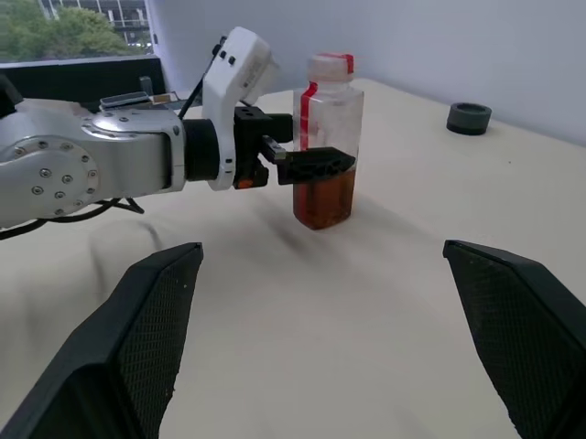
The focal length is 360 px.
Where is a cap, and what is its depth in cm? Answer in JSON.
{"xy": [330, 68], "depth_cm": 30.7}
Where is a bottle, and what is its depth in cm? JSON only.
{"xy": [326, 109], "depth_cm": 31.6}
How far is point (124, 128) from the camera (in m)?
0.253
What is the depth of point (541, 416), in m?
0.065
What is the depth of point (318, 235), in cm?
36.4
